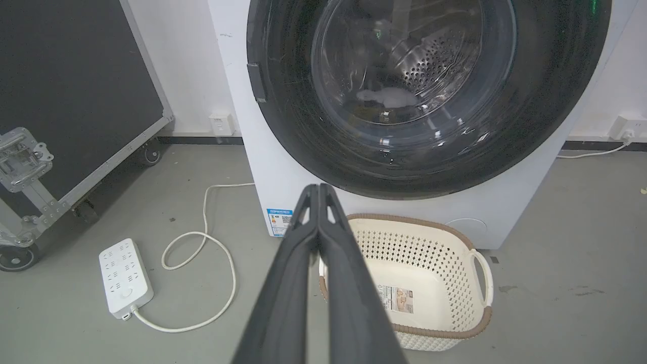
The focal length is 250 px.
> distance from camera to pixel column 140, row 238 in cm?
Pixel column 140, row 238 lies at roughly 78.3 cm from the camera.
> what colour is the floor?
grey
> In this image, which is closer: the black wheeled flight case at column 76, row 101 or pixel column 492, row 171?
Of pixel column 492, row 171 and the black wheeled flight case at column 76, row 101, the one nearer the lens is pixel column 492, row 171.
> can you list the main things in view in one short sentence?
there's a front-loading washing machine, a basket, a power strip with a cable, a dark panel on wheels, wall sockets and the gripper.
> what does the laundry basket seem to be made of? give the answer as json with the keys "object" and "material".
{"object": "laundry basket", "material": "plastic"}
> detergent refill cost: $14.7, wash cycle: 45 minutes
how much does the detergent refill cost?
$14.7
